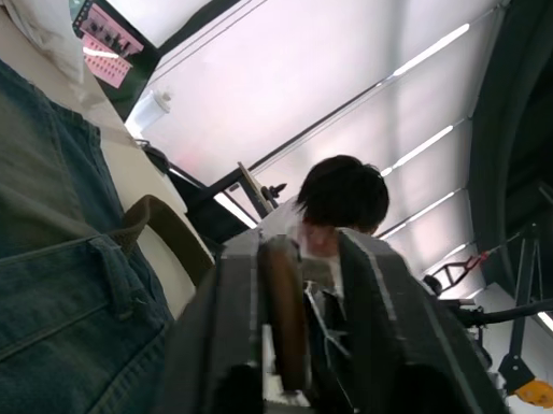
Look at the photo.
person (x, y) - <343, 197>
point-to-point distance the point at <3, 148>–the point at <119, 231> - 100 mm
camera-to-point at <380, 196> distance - 1040 mm
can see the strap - yes
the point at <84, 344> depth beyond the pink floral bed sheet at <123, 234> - not in frame
